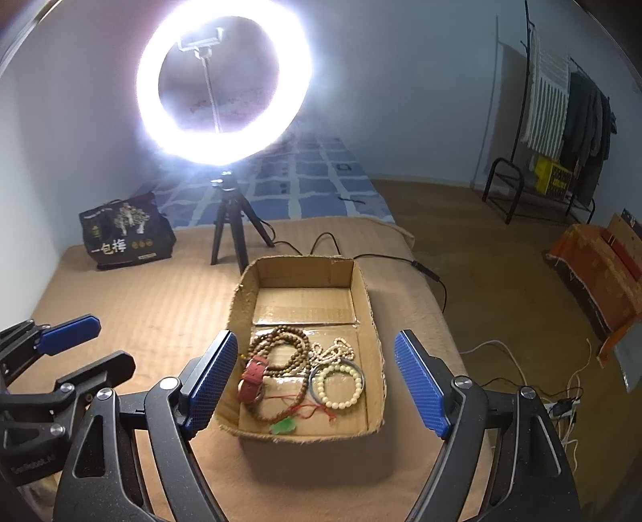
1. which one is more distant the black tripod located at (234, 223) or the red leather strap watch located at (253, 379)
the black tripod
2. I want to know how far the box located at (304, 273) is from the camera.
~40.0 cm
3. Next, the distance between the box located at (304, 273) and the black tripod located at (234, 223).
~13.9 cm
4. Can you tell how far the black printed bag located at (124, 232) is from the camera?
~42.2 cm
5. Depth of the point at (233, 375) from the viewer?
~26.6 cm
6. What margin of depth does the point at (334, 216) have over the point at (118, 297)?
~20.8 cm
